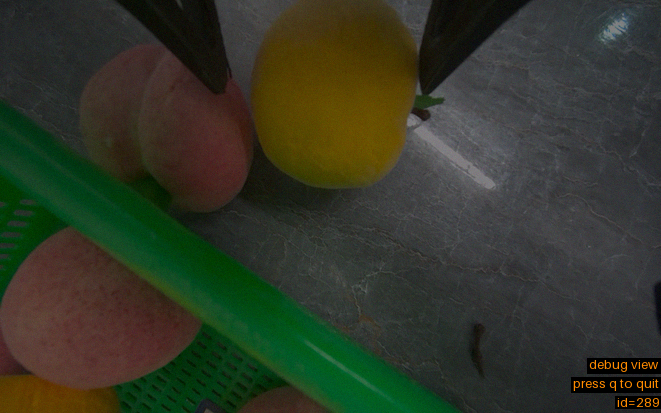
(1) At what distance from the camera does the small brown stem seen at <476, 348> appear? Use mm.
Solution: 145
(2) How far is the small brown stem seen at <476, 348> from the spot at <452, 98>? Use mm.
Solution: 148
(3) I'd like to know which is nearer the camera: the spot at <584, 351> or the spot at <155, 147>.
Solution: spot at <155, 147>
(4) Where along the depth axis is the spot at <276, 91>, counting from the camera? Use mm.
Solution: 91
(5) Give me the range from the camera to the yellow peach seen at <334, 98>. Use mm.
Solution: 87
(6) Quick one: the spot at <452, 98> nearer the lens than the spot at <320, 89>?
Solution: No.
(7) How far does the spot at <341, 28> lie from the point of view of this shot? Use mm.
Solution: 84
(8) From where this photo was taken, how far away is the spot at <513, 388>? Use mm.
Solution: 148
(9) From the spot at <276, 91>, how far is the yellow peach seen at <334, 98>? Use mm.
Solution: 23
